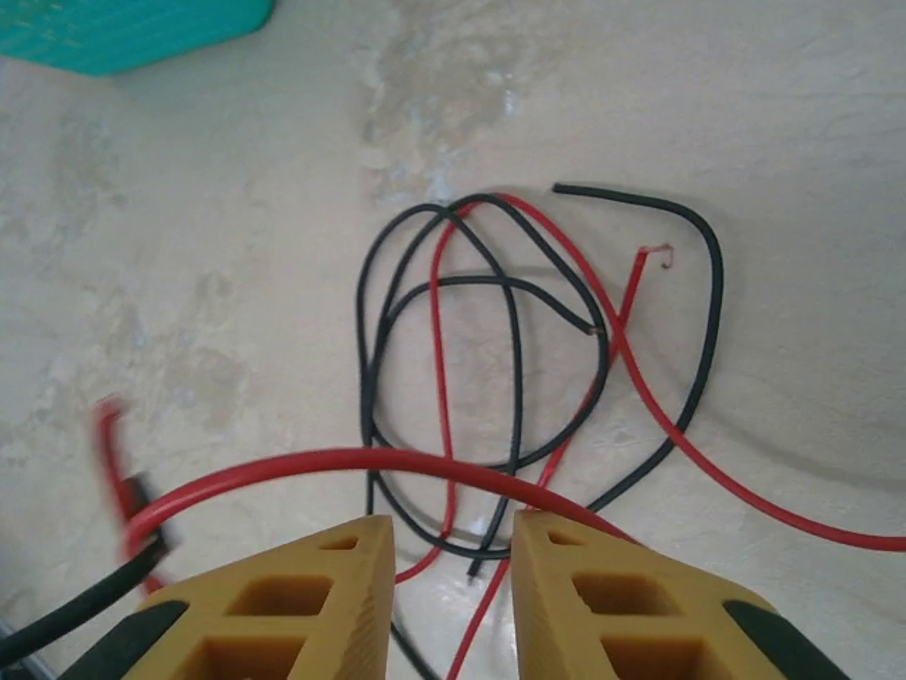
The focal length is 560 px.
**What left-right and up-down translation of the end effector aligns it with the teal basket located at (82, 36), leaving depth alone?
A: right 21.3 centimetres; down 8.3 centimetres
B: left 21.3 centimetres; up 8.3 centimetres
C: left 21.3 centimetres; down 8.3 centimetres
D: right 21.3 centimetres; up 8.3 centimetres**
B

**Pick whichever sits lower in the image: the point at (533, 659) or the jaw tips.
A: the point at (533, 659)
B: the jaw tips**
A

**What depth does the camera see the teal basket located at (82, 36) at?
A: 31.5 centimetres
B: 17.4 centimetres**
A

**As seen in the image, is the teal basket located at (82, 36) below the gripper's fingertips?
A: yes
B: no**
B

